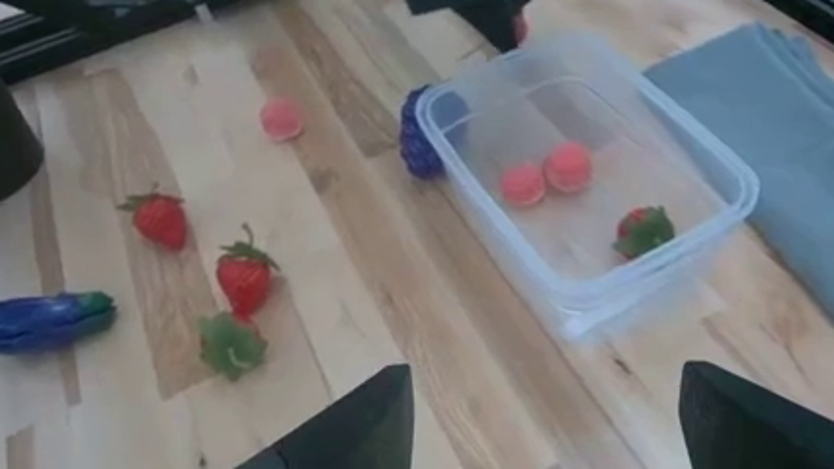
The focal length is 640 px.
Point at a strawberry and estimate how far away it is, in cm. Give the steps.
Location: (245, 264)
Edges: (226, 247), (264, 301)
Size in the image = √((264 − 226)² + (301 − 247)²) = 66 px
True size ≈ 4.0 cm
Distance from the camera = focal length × true size ÷ size in the image = 640 × 4.0 ÷ 66 = 38.8 cm
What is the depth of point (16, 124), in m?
0.477
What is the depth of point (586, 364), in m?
0.352
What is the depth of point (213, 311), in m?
0.399
